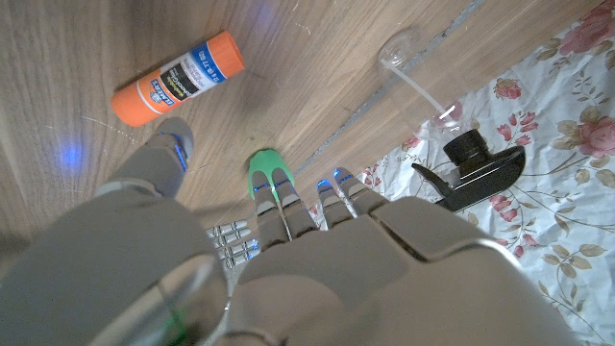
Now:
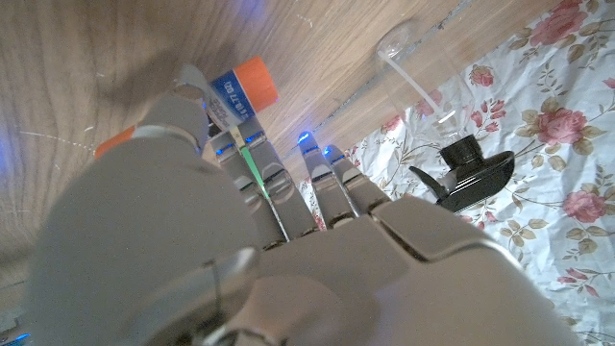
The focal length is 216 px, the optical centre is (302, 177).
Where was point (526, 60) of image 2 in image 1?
[556, 69]
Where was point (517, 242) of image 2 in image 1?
[567, 272]
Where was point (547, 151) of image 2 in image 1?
[593, 164]
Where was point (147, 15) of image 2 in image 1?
[174, 23]
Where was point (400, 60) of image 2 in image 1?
[406, 69]
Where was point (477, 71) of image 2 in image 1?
[502, 85]
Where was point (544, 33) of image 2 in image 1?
[575, 41]
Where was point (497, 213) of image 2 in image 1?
[538, 237]
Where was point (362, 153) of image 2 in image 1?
[383, 171]
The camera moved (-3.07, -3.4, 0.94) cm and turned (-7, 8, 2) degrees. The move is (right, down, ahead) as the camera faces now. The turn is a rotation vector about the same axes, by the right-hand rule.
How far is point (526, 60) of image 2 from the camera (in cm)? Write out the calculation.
Match in image 1: (556, 69)
Lens distortion: small, but non-square pixels can throw off triangulation
Estimated depth ≈ 37.9 cm
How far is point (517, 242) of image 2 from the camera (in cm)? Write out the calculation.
Match in image 1: (567, 272)
Lens distortion: small, but non-square pixels can throw off triangulation
Estimated depth ≈ 41.1 cm
